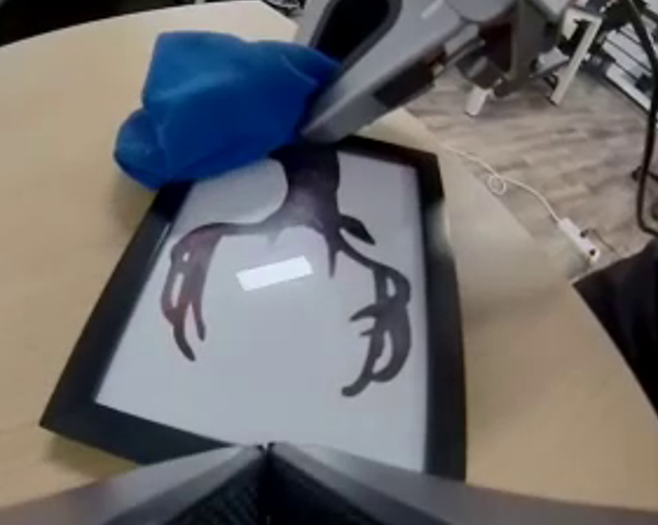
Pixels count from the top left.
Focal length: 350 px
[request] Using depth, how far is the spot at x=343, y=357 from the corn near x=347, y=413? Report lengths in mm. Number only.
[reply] No corn in this image
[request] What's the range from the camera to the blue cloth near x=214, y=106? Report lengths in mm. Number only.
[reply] 151
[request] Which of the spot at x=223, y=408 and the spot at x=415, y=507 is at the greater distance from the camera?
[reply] spot at x=223, y=408
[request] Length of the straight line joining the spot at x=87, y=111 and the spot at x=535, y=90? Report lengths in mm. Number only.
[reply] 3170
